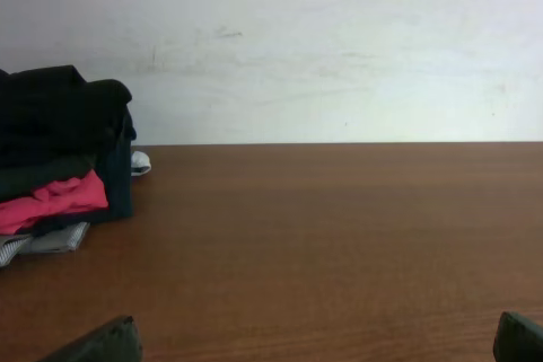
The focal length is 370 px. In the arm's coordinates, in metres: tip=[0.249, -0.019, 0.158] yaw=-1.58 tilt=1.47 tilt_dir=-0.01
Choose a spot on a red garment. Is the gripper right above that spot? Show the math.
Red garment: at (69, 196)
Spot straight below the gripper: below the image
Gap right in the image ≈ -0.250 m
Gap up in the image ≈ 0.254 m
Image right, in the arm's axes = (cos(yaw), sin(yaw)) = (cos(-1.58), sin(-1.58)) = (-0.009, -1.000)
Image up, in the arm's axes = (-sin(yaw), cos(yaw)) = (1.000, -0.009)
Move = gap right × image right + gap up × image up = -0.250 × (-0.009, -1.000) + 0.254 × (1.000, -0.009) = (0.256, 0.248) m
Goal = tip + move = (0.249, -0.019) + (0.256, 0.248) = (0.505, 0.229) m
Distance to move = √(0.256² + 0.248²) = 0.356 m
Lined up (within 0.02 m)? 0.356 ≥ 0.02, so no
